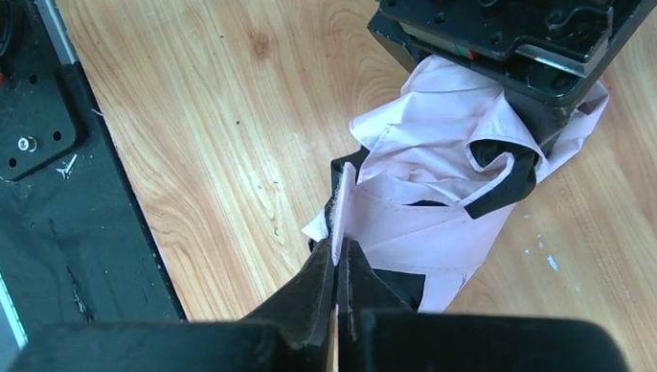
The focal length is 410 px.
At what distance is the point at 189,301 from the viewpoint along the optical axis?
258 millimetres

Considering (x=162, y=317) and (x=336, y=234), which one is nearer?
(x=336, y=234)

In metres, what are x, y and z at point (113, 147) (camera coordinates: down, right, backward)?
(-0.025, -0.139, -0.268)

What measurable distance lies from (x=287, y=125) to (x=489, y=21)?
14.1cm

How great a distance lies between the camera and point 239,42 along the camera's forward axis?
244 mm

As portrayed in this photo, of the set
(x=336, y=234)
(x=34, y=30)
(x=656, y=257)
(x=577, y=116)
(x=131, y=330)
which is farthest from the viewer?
(x=34, y=30)

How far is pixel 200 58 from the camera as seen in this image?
250mm

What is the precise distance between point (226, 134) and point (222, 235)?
61 millimetres

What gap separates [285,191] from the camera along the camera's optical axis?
0.786 feet

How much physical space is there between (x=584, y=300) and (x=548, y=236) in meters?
0.037

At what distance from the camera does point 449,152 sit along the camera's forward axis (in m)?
0.143

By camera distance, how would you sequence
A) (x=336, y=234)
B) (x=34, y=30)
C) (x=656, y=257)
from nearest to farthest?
(x=336, y=234) → (x=656, y=257) → (x=34, y=30)

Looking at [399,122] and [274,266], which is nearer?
[399,122]

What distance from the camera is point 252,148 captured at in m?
0.244

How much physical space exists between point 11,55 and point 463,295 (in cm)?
31.6

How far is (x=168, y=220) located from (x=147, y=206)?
1.7cm

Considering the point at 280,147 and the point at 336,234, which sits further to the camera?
the point at 280,147

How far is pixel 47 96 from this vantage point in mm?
266

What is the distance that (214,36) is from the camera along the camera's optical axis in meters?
0.248

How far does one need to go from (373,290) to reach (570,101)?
75 millimetres

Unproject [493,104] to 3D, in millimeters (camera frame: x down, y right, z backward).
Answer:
(-27, 55, -136)

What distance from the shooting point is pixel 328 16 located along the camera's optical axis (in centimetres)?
23.0

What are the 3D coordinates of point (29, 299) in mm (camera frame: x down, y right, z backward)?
(78, -206, -282)
